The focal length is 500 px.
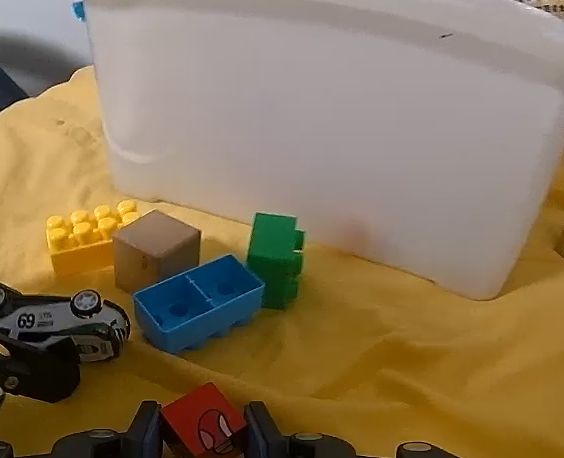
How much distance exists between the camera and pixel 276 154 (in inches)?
9.52

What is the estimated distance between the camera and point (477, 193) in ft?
0.70

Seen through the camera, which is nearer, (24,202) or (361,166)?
(361,166)

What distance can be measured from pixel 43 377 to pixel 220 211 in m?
0.15

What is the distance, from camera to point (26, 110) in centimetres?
39.3

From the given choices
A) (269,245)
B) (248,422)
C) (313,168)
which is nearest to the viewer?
(248,422)

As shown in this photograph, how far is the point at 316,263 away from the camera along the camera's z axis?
0.820 ft

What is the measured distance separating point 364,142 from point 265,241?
0.06 meters

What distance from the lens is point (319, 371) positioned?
0.19 metres

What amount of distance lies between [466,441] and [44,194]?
267 mm

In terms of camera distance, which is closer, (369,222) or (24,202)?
(369,222)

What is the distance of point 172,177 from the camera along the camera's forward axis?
273 mm

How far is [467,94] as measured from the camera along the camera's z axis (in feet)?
0.63

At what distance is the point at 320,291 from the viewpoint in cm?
23.2

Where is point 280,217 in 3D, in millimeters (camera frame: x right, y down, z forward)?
(-1, -5, 228)

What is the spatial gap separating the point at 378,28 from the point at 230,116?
3.41 inches

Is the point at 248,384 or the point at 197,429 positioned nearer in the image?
the point at 197,429

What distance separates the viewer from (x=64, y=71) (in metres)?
0.86

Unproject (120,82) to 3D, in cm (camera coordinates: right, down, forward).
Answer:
(-8.3, -8.0, 24.8)

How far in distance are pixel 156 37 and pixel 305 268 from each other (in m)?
0.14

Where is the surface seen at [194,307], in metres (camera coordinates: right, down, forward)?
(-0.035, 0.031, 0.193)

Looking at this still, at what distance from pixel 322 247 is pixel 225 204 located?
0.06 metres

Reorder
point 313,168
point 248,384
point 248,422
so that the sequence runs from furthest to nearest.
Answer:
point 313,168
point 248,384
point 248,422
